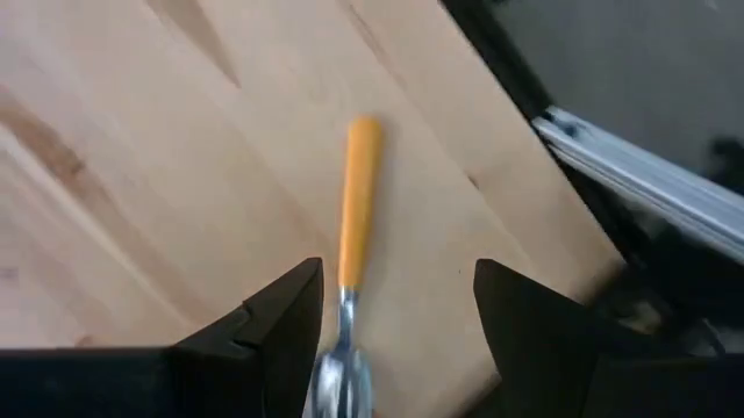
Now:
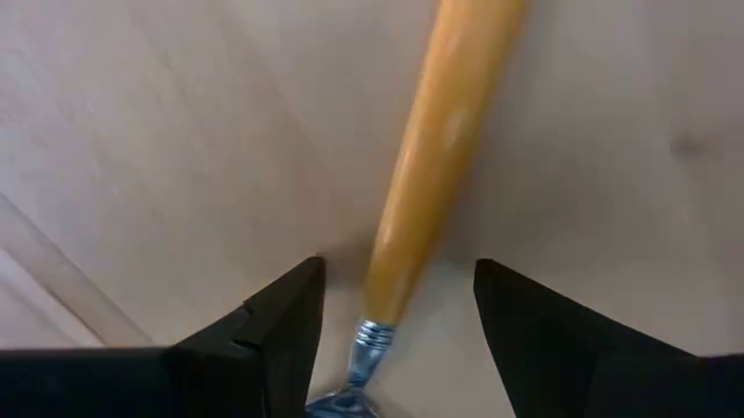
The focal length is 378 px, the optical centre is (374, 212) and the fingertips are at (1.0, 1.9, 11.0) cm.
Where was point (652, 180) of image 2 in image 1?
[466, 199]
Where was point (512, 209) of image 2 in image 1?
[406, 221]
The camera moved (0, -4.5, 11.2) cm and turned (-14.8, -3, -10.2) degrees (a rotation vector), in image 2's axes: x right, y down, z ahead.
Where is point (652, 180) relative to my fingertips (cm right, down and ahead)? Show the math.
Match in image 1: (466, 199)
Lens distortion: small
Corrected for the turn = (466, 199) rotated by (14.8, 3, 10.2) degrees = (501, 117)
Parallax in x = 501 − 652 = -151 px
Pixels from centre = 501 − 374 = 127 px
Depth = (focal length × move right − pixels from centre × move ahead) / parallax = (378 × 0 − 127 × 11.2) / (-151) = (0 − 1422.4) / (-151) = -1422.4 / (-151) = 9.4 cm
Right of the camera = (x − centre x) × depth / focal length = (652 − 374) × 9.4 / 378 = 6.9 cm
Down from the camera = (y − centre y) × depth / focal length = (180 − 212) × 9.4 / 378 = -0.8 cm
Offset = (right, down, depth) − fingertips = (6.9, -0.8, 9.4) − (1.0, 1.9, 11.0) = (5.9, -2.7, -1.6) cm
Is that point where the fingertips would close? no
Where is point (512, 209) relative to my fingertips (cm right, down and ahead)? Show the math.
Match in image 1: (406, 221)
Lens distortion: small
Corrected for the turn = (406, 221) rotated by (14.8, 3, 10.2) degrees = (434, 130)
Parallax in y = 130 − 209 = -79 px
Pixels from centre = 130 − 212 = -82 px
Depth = (focal length × move down − pixels from centre × move ahead) / parallax = (378 × (-4.5) − (-82) × 11.2) / (-79) = (-1701 − (-918.4)) / (-79) = -782.6 / (-79) = 9.9 cm
Right of the camera = (x − centre x) × depth / focal length = (512 − 374) × 9.9 / 378 = 3.6 cm
Down from the camera = (y − centre y) × depth / focal length = (209 − 212) × 9.9 / 378 = -0.1 cm
Offset = (right, down, depth) − fingertips = (3.6, -0.1, 9.9) − (1.0, 1.9, 11.0) = (2.6, -2.0, -1.1) cm
Is that point where the fingertips would close? no
